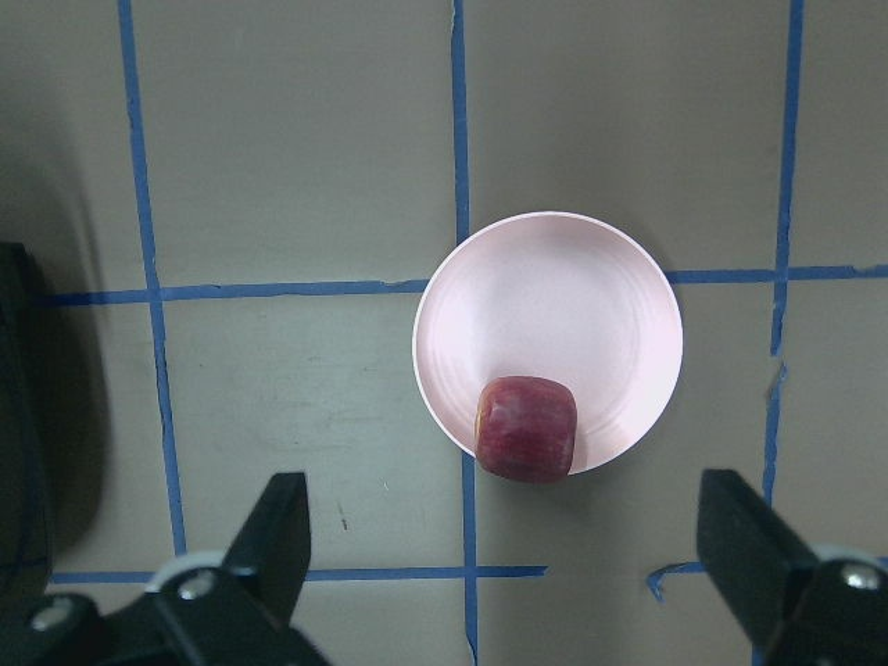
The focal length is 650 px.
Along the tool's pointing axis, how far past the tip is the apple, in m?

Roughly 0.265 m ahead of the tips.

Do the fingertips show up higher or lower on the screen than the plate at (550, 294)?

The fingertips are lower in the picture.

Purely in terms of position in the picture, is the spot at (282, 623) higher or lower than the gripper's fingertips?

The spot at (282, 623) is lower in the picture.

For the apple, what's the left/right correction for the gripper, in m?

0.029 m to the right to line up with the apple.

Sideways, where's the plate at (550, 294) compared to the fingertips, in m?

Close to 0.052 m to the right.

